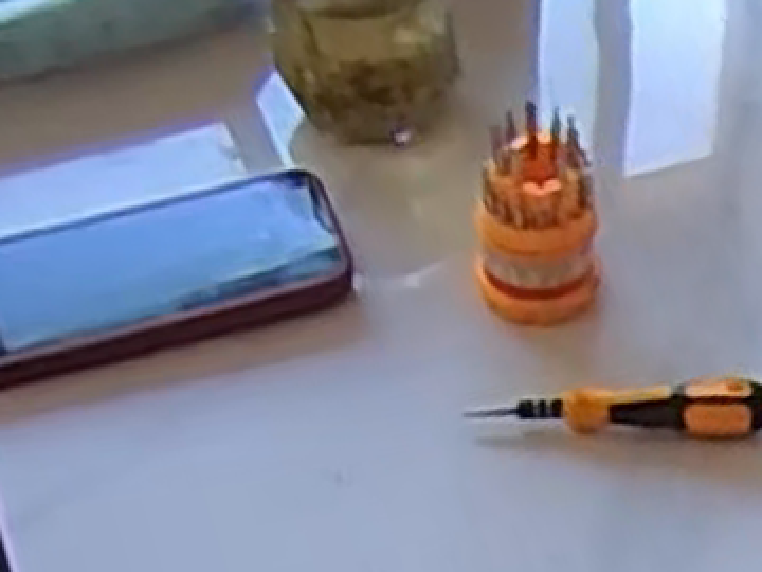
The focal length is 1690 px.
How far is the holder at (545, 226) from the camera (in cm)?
66.5
